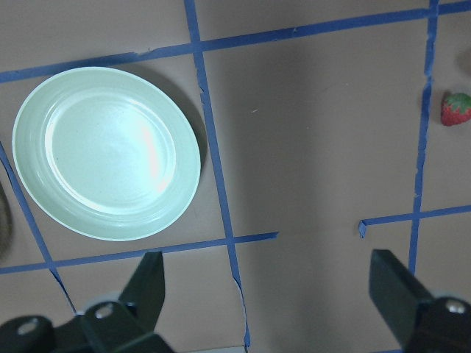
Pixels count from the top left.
At what distance from the camera does the plate appear?
(a) 0.774 meters
(b) 0.383 meters
(c) 0.189 meters
(d) 1.564 meters
(b) 0.383 meters
How broad is the plate?
(a) 0.055 meters
(b) 0.196 meters
(c) 0.104 meters
(b) 0.196 meters
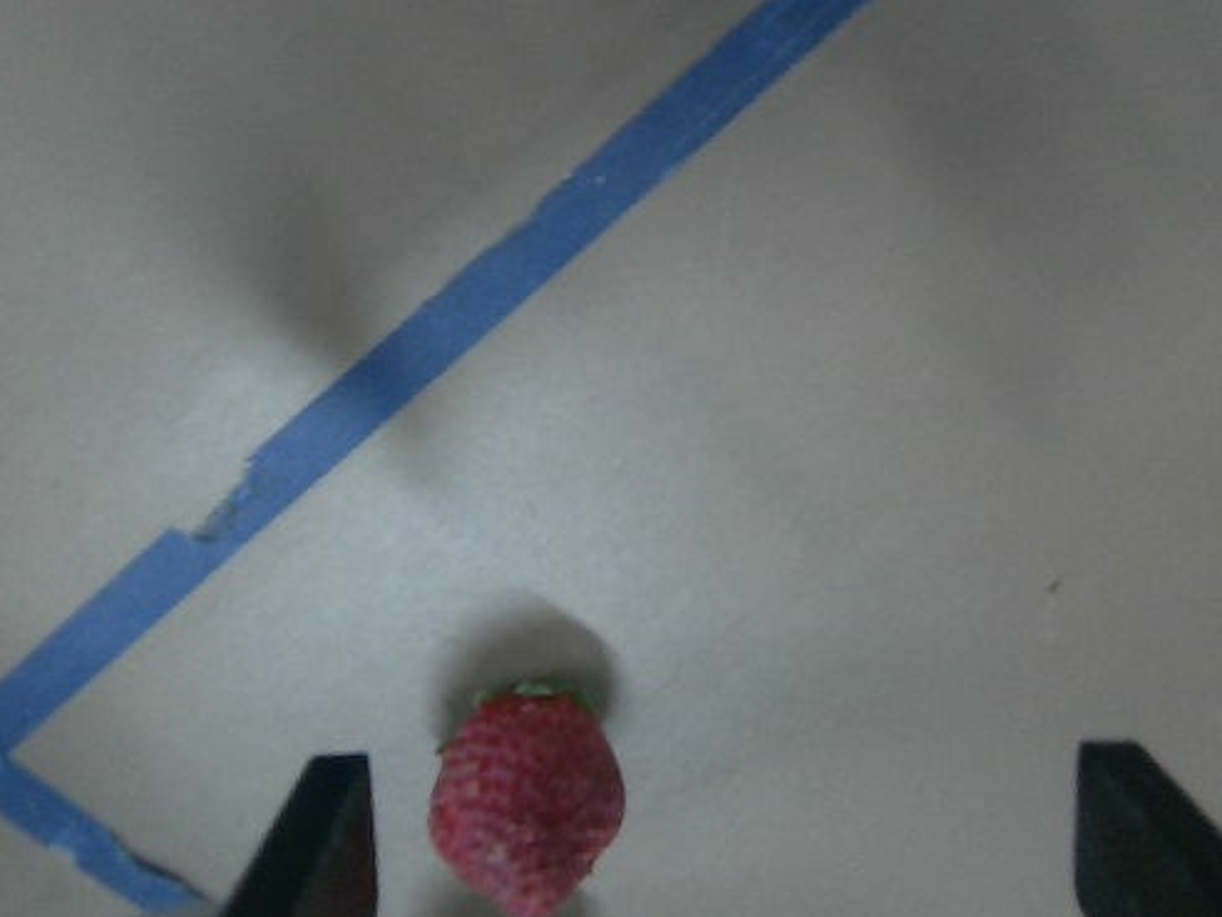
At what distance from the camera does the berry @ (530, 796) appear?
(a) 0.173 meters
(b) 0.347 meters
(a) 0.173 meters
How broad is the berry @ (530, 796) (m)?
0.029 meters
